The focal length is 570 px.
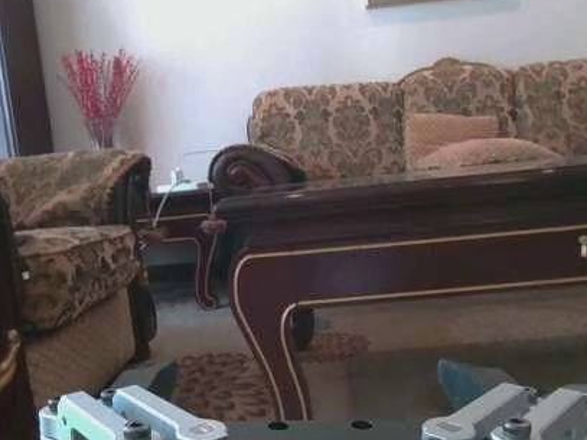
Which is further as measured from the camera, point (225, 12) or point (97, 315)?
point (225, 12)

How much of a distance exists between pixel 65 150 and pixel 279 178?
1.549 meters

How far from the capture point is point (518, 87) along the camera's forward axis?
2823 mm

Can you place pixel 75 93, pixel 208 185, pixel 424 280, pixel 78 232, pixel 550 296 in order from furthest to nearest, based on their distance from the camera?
pixel 75 93
pixel 208 185
pixel 550 296
pixel 78 232
pixel 424 280

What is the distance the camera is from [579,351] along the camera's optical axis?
1522 millimetres

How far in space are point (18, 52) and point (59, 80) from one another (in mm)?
291

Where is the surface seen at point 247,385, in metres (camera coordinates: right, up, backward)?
(-0.123, -0.442, -1.495)

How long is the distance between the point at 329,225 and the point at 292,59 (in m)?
2.291

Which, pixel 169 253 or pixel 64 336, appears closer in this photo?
pixel 64 336

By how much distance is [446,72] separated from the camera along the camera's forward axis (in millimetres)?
2863

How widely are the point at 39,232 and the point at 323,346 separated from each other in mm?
898

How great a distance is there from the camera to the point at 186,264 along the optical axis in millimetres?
3011

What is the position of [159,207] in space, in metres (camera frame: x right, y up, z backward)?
(-0.558, 0.052, -2.353)

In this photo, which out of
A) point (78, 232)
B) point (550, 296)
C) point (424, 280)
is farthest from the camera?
point (550, 296)

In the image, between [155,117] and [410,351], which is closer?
[410,351]

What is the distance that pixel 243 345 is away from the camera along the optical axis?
1.849m

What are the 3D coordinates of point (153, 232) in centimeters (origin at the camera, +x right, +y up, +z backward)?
(-48.6, -4.6, -196.0)

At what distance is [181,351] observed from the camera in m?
1.830

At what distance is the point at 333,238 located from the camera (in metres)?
1.005

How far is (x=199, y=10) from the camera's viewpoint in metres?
3.107

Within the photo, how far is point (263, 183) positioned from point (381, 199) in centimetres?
123.1

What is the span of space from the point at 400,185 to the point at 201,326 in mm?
1355

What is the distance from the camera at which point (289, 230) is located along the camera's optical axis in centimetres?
100.3
